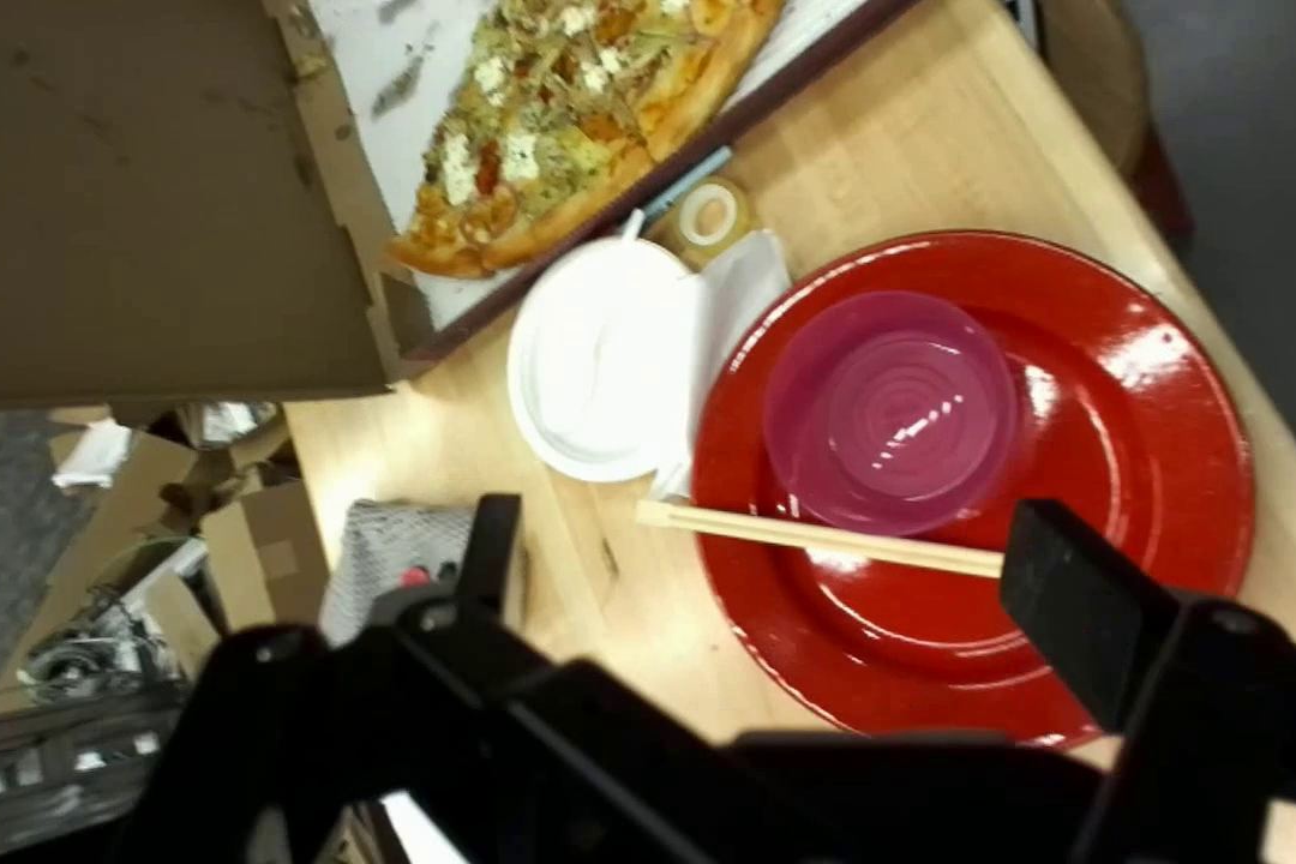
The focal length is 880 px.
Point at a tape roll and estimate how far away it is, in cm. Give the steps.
Position in the image: (709, 216)
Endpoints: (667, 247), (744, 192)
Apparent size = sqrt((744 - 667)^2 + (247 - 192)^2) = 95 px
Real size ≈ 5.9 cm
Depth = focal length * real size / apparent size = 880 * 5.9 / 95 = 54.7 cm
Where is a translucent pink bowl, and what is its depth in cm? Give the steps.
Position in the image: (891, 413)
Endpoints: (763, 399), (1023, 425)
Apparent size = sqrt((1023 - 763)^2 + (425 - 399)^2) = 261 px
Real size ≈ 12.8 cm
Depth = focal length * real size / apparent size = 880 * 12.8 / 261 = 43.2 cm
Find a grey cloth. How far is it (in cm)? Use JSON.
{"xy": [393, 557], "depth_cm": 62.1}
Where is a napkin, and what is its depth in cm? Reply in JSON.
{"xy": [735, 294], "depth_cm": 50.6}
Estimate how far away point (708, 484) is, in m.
0.500
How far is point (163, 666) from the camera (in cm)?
228.9
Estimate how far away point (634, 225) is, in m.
0.536
